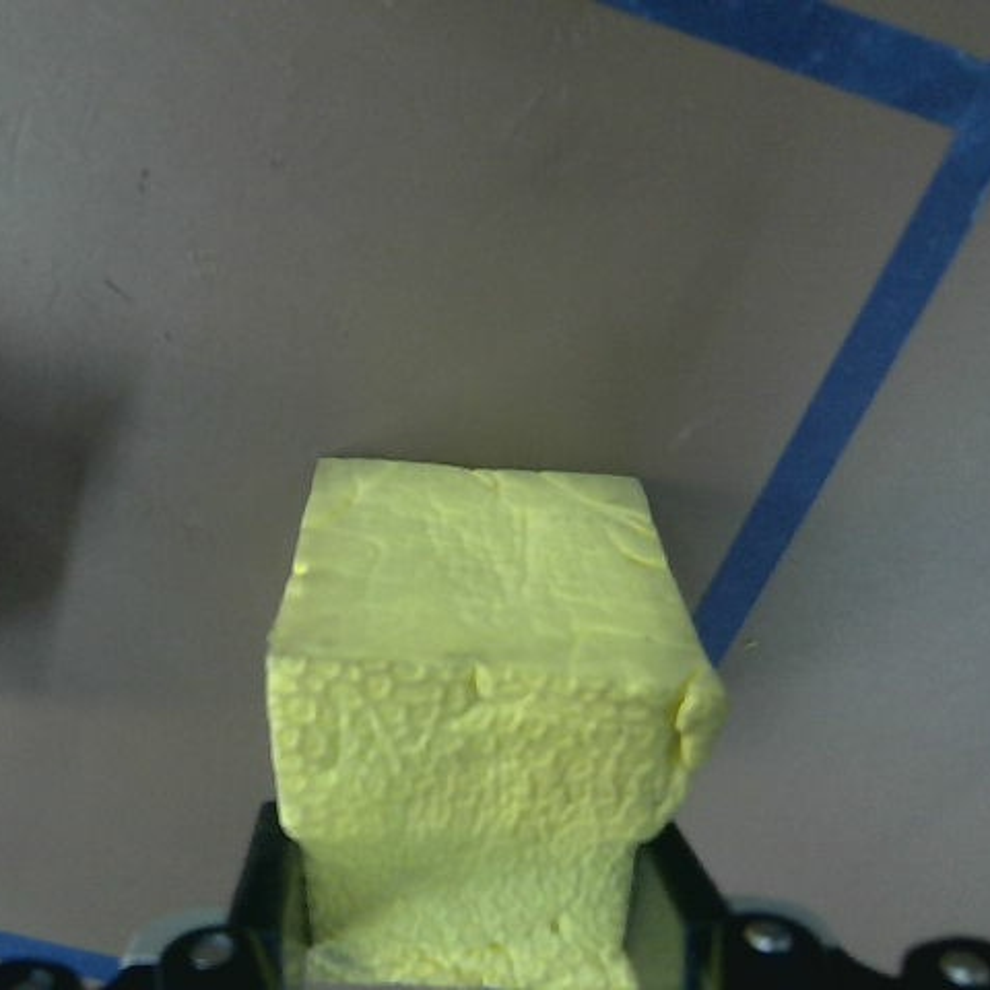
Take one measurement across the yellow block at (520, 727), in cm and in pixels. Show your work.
True size ≈ 5.8 cm
Opposite edges: (270, 717), (711, 736)
Apparent size = sqrt((711 - 270)^2 + (736 - 717)^2) = 441 px
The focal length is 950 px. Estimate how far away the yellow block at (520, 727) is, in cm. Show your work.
Distance from the camera = focal length * true size / apparent size = 950 * 5.8 / 441 = 12.5 cm
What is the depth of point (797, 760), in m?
0.204
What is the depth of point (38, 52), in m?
0.146
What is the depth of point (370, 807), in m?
0.133
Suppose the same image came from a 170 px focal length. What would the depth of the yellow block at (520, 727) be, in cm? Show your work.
Distance from the camera = focal length * true size / apparent size = 170 * 5.8 / 441 = 2.2 cm
